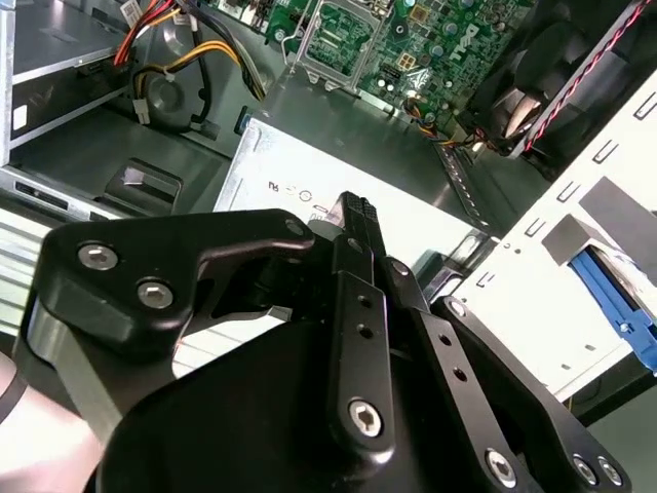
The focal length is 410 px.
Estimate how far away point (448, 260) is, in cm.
22.6
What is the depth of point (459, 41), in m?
0.291
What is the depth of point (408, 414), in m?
0.078
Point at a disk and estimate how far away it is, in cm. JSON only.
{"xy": [611, 299], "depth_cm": 31.3}
